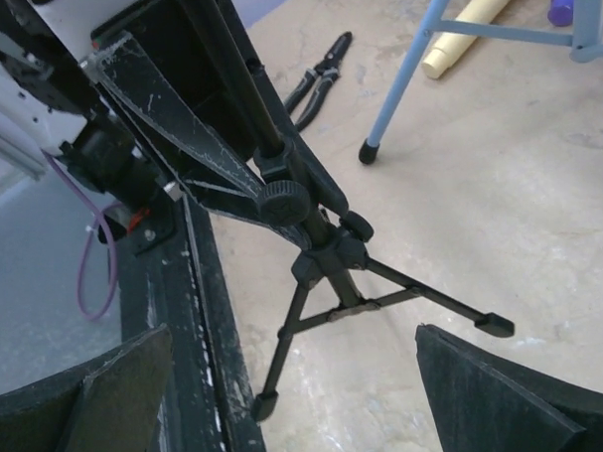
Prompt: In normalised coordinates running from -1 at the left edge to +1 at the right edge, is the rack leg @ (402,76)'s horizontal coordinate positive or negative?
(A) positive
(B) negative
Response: (A) positive

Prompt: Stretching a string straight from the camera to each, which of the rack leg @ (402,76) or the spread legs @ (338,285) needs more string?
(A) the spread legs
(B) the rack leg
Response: (B) the rack leg

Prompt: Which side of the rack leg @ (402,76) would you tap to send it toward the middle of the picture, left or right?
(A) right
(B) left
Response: (A) right

